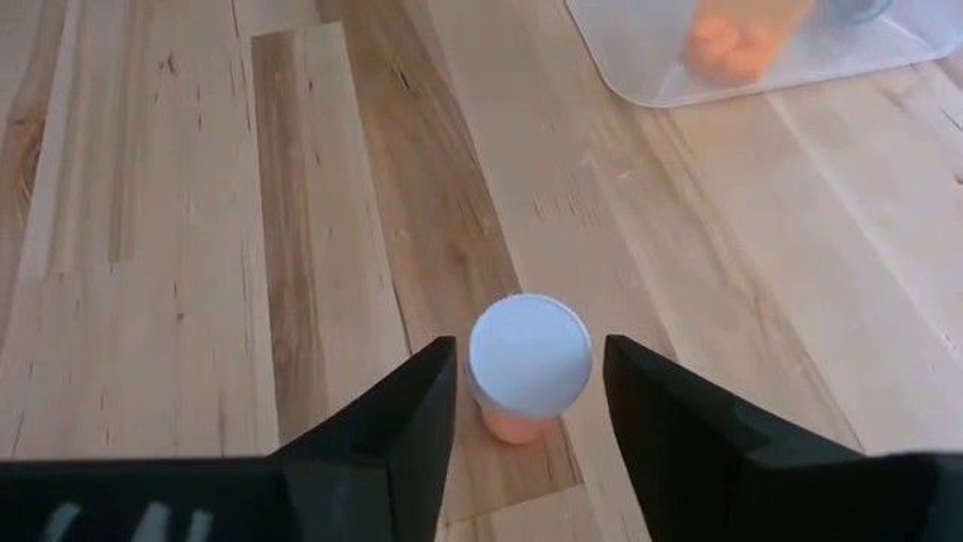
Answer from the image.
Q1. What's the minimum gripper opening that fits around the white cap at pixel (528,359)? (in millimetres) Tell me briefly.
A1. That'd be about 25 mm.

